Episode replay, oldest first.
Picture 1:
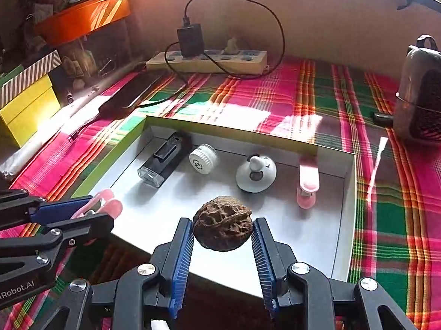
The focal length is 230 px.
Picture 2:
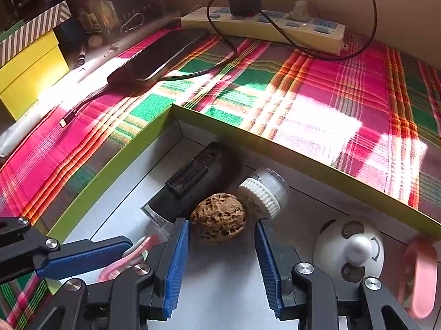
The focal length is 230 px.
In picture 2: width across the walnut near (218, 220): 2.8 centimeters
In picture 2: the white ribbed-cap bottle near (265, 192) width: 2.7 centimeters
